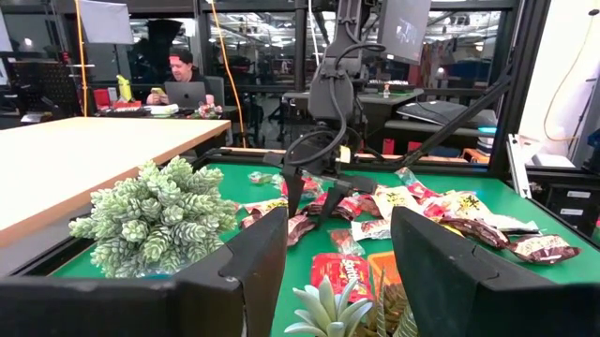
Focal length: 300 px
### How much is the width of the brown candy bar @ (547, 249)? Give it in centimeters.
Around 3.7 cm across.

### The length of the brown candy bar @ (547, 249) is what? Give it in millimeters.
96 mm, roughly.

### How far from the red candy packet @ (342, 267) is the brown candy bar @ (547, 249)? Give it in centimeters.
My estimate is 27.3 cm.

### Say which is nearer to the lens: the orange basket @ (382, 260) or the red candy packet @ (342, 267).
Closer: the orange basket

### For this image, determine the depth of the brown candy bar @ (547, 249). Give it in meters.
About 0.396 m from the camera.

